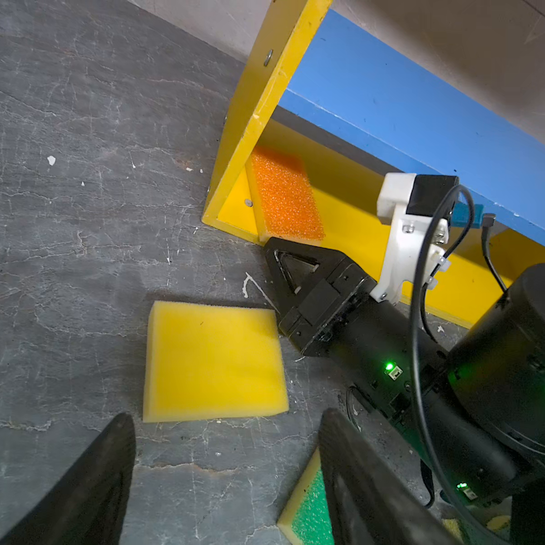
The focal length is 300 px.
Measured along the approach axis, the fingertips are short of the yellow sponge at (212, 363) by 0.096 metres.
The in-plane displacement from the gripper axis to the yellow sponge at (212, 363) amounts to 0.009 metres to the left and 0.066 metres down.
